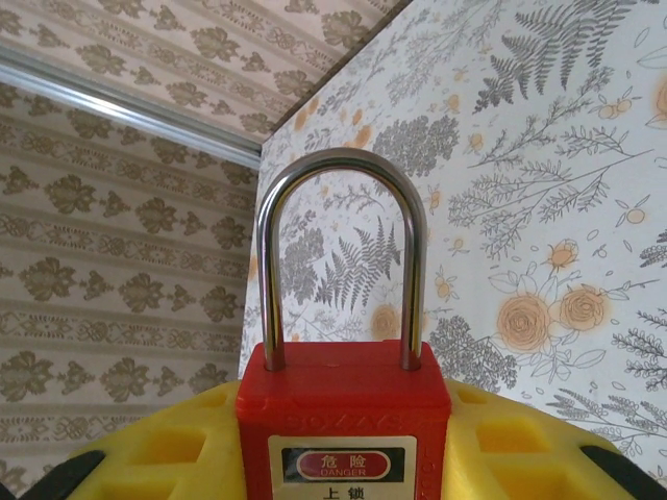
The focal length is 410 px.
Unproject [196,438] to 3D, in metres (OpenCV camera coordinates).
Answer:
(-0.024, 0.033, 0.070)

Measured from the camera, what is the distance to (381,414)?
7.2 cm

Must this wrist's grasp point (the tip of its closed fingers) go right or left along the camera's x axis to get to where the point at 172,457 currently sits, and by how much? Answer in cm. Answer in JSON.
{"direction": "left", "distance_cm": 3.0}

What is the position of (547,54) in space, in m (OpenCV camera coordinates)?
(0.167, -0.154, 0.318)

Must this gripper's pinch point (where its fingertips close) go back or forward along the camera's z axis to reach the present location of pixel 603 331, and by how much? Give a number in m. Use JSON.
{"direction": "forward", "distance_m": 0.152}

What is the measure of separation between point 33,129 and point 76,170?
0.085 metres

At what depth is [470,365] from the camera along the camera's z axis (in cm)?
31.7

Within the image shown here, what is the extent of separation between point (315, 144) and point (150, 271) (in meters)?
0.362

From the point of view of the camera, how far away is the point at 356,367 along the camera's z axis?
8.3cm

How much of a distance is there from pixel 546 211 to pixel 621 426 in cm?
14.3

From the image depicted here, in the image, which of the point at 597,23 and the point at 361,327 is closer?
the point at 597,23

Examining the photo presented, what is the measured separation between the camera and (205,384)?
2.332ft

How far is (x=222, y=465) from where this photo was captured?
6.7 centimetres

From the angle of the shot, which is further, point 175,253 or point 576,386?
point 175,253

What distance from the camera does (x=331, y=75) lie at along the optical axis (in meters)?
0.659

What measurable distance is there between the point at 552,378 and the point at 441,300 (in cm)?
11.1

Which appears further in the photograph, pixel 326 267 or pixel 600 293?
pixel 326 267

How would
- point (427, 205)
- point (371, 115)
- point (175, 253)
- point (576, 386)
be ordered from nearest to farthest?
point (576, 386), point (427, 205), point (371, 115), point (175, 253)

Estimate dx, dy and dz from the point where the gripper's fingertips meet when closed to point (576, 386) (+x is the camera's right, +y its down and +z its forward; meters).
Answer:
(0.149, 0.050, 0.158)

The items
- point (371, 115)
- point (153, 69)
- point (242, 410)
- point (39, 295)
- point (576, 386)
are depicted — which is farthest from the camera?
point (153, 69)

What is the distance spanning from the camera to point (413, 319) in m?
0.081

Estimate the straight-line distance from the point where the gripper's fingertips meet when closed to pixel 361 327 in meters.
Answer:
0.346

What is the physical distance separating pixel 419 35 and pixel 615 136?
0.899 feet

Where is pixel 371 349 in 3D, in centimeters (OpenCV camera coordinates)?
(0.8, 2.2, 9.0)

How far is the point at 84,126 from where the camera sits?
691 millimetres

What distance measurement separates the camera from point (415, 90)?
44.4 cm

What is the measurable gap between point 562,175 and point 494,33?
0.166m
